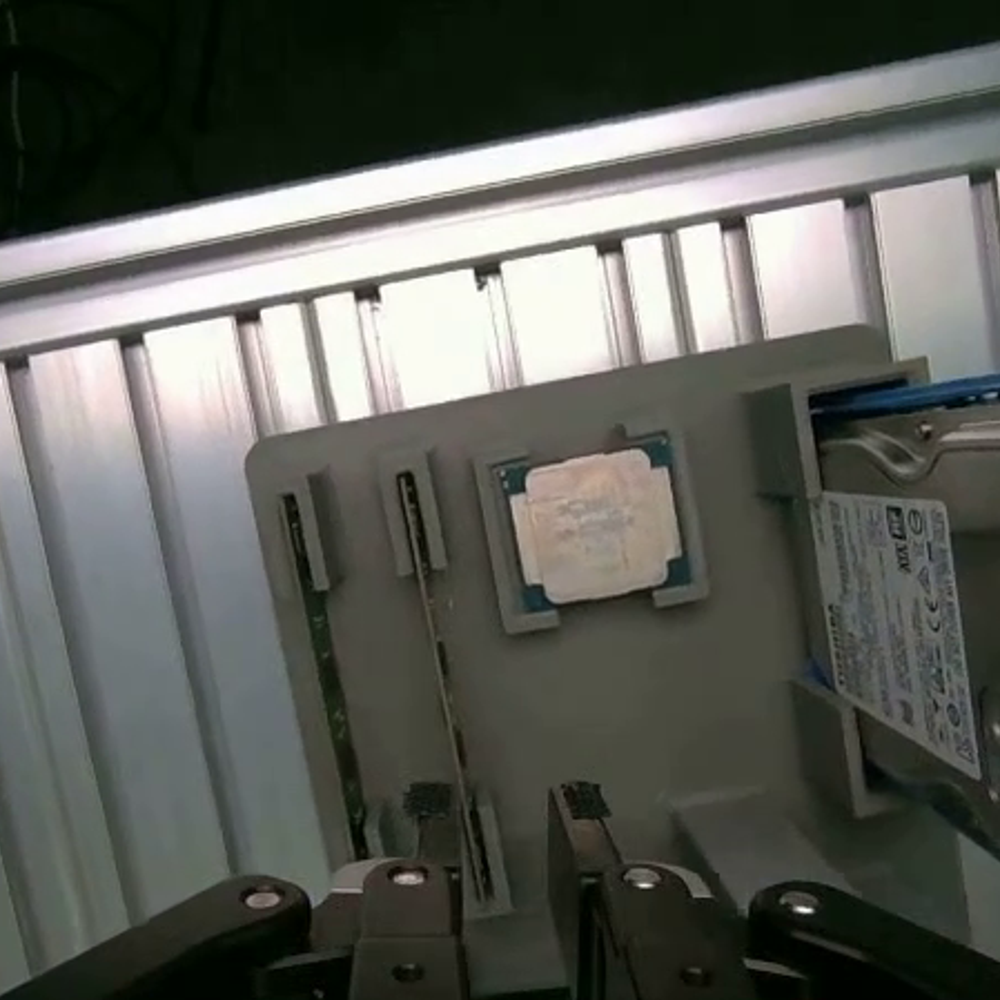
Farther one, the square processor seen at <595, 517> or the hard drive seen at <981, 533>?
The square processor, I'd say.
